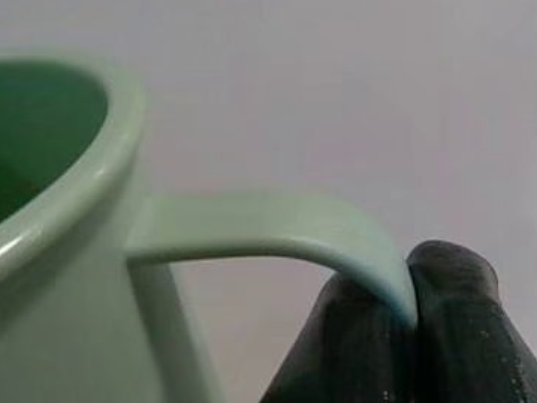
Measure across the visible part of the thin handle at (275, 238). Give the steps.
Physical span ≈ 3.7 cm
Edges: (144, 207), (407, 270)
Apparent span = √((407 - 144)² + (270 - 207)²) = 270 px
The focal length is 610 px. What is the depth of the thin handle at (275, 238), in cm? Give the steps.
Depth = focal length · physical span / apparent span = 610 · 3.7 / 270 = 8.4 cm
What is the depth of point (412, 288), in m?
0.080
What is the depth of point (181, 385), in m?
0.097
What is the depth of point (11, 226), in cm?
6.5
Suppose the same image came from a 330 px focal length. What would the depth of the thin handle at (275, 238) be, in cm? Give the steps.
Depth = focal length · physical span / apparent span = 330 · 3.7 / 270 = 4.5 cm
